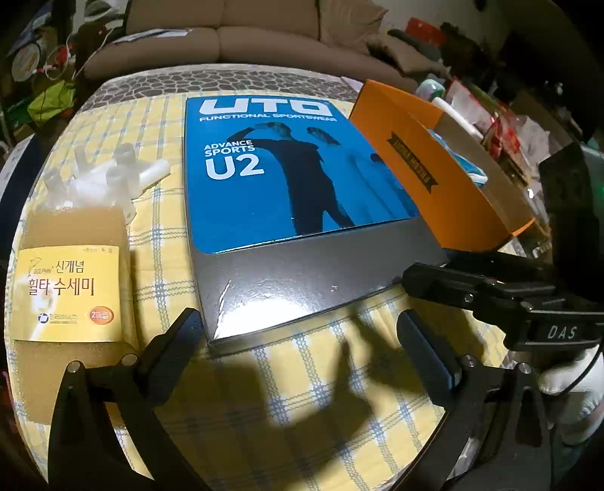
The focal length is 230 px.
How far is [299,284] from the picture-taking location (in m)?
0.115

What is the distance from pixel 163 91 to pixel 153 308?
365mm

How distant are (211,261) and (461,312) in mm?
252

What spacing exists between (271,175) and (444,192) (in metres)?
0.192

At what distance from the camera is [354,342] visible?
160 millimetres

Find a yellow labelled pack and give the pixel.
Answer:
(68,291)

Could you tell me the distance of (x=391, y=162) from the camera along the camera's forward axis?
28.5 cm

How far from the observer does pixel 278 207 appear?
0.136 m

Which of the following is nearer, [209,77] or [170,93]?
[170,93]

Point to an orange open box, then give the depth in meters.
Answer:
(433, 170), 0.224 meters

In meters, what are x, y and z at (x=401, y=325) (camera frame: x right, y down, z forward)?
(0.050, 0.040, 0.101)

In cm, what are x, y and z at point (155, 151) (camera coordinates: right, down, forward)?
(-15.9, -10.2, 20.7)

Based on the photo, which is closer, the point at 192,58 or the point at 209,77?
the point at 209,77

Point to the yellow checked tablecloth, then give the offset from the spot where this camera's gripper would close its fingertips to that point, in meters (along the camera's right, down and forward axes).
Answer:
(158,125), offset (-0.181, -0.187, 0.101)

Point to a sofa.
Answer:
(264,38)

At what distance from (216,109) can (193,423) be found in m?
0.246

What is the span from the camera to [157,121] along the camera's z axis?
23.5cm

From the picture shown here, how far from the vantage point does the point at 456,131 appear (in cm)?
36.7

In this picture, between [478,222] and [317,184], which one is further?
[478,222]

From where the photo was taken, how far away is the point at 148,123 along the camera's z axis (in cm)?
22.9

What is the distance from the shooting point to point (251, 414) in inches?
4.52
